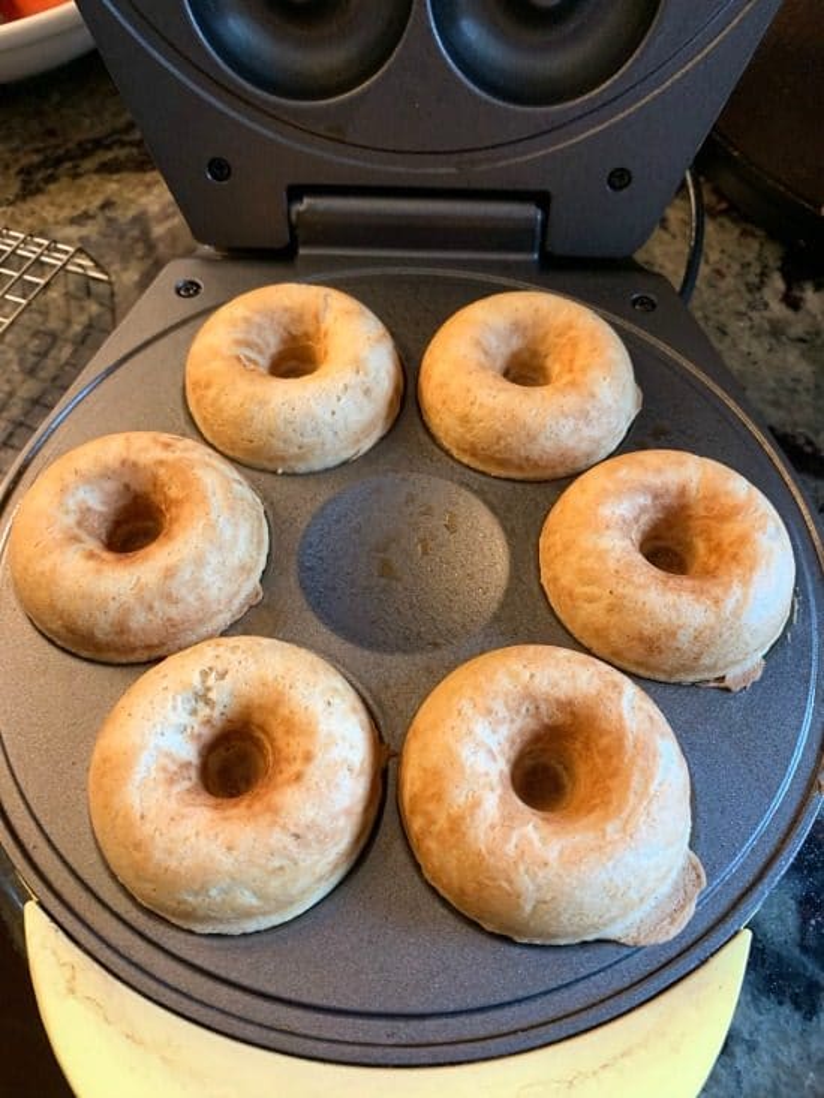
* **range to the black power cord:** 19.6 inches
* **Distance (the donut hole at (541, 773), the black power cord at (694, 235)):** 8.2 inches
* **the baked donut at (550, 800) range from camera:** 14.7 inches
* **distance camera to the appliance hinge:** 17.6 inches
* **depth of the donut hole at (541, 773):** 14.9 inches
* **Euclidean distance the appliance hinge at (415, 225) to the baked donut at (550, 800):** 7.0 inches
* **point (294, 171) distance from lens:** 17.1 inches
